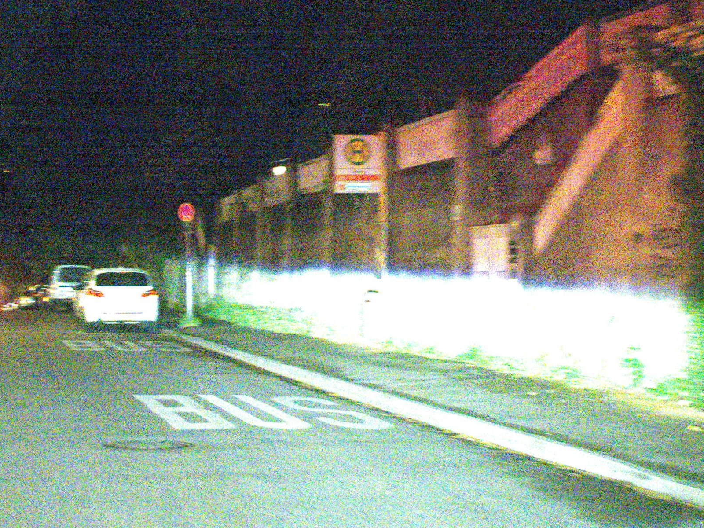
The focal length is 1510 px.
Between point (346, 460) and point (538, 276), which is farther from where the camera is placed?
point (538, 276)

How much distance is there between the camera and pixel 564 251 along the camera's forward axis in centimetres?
1772

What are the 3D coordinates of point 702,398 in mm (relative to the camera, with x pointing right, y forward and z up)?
(3213, 13868, -1231)

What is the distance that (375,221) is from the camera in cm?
2578

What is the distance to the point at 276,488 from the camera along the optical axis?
1009 centimetres

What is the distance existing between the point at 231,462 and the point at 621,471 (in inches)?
115

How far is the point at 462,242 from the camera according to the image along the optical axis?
69.7 ft

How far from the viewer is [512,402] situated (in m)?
15.1

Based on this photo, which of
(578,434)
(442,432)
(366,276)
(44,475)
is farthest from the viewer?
(366,276)

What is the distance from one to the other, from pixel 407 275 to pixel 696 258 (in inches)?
375

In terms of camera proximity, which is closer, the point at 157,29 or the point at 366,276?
the point at 366,276

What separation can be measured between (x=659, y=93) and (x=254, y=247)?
23.5m

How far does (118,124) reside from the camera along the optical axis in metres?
59.8

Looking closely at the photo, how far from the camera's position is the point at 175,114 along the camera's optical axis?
184 ft

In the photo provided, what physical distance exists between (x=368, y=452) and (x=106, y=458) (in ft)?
6.97

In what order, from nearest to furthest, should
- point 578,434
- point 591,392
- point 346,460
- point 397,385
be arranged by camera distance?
point 346,460
point 578,434
point 591,392
point 397,385

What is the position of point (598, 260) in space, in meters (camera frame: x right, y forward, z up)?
(2.73, 16.73, 0.04)

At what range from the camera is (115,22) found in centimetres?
6231

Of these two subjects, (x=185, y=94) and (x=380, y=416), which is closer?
(x=380, y=416)

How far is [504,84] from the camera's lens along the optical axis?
23.0m

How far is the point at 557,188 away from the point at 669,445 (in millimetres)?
9628

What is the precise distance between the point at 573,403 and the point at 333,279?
47.1 feet

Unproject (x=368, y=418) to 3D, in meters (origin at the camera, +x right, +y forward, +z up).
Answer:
(0.17, 15.30, -1.55)
